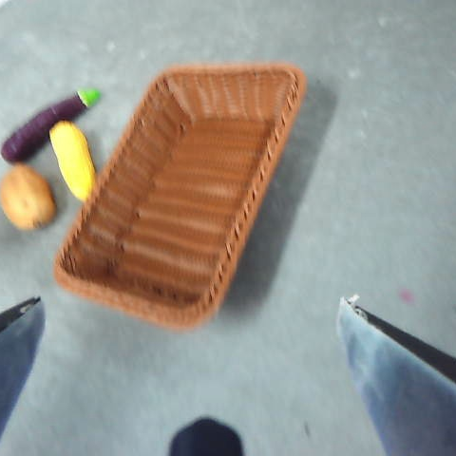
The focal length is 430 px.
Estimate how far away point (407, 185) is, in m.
0.400
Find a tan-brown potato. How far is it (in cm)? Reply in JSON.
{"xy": [28, 197], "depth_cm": 52.3}
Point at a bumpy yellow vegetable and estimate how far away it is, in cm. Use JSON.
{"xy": [72, 158], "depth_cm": 54.3}
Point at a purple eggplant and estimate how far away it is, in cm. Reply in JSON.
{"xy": [43, 128], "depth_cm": 61.3}
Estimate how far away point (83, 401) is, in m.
0.417
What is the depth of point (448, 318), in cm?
33.4
